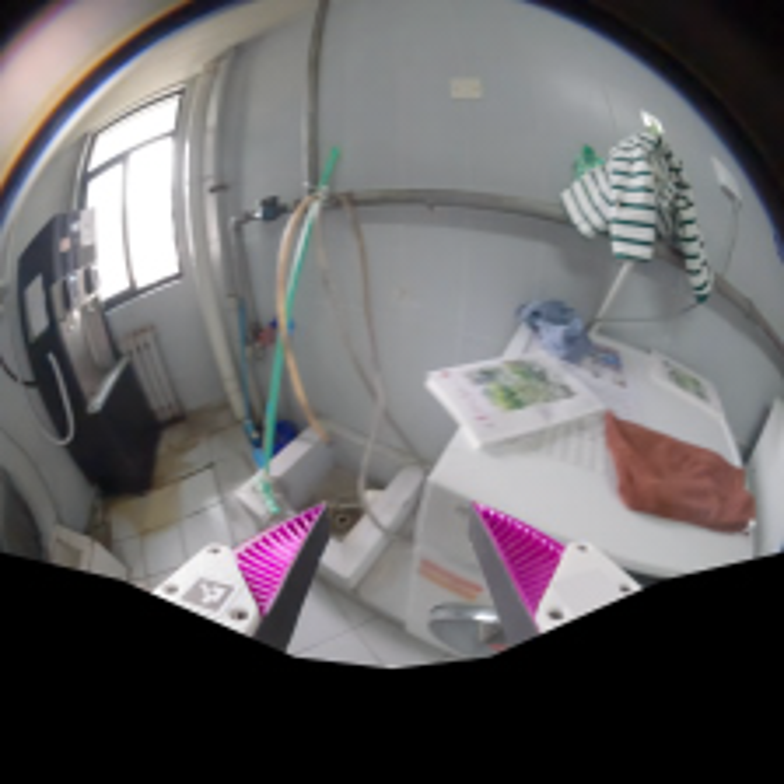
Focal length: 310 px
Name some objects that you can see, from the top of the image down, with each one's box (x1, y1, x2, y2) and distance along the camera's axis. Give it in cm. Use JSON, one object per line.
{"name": "blue cloth", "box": [518, 301, 592, 364], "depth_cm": 54.0}
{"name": "white radiator", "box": [119, 326, 182, 424], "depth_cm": 147.6}

